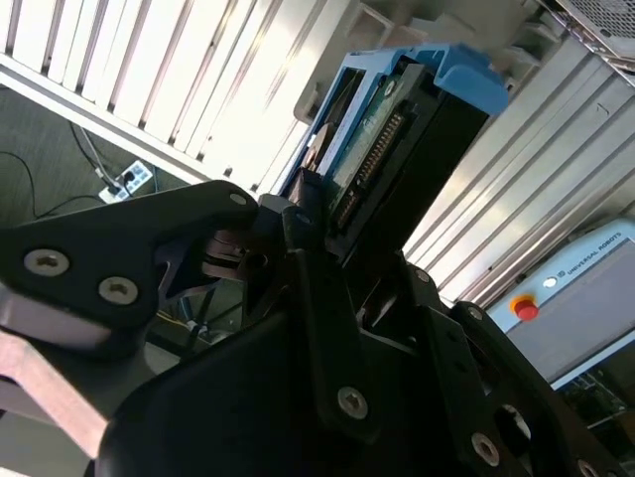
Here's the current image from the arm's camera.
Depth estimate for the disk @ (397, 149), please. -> 4.4 inches.
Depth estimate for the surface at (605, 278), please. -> 21.4 inches.
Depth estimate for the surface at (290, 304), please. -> 3.5 inches.
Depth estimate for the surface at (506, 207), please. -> 20.9 inches.
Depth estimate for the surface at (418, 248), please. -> 22.6 inches.
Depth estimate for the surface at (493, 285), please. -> 23.7 inches.
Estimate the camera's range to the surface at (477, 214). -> 21.2 inches.
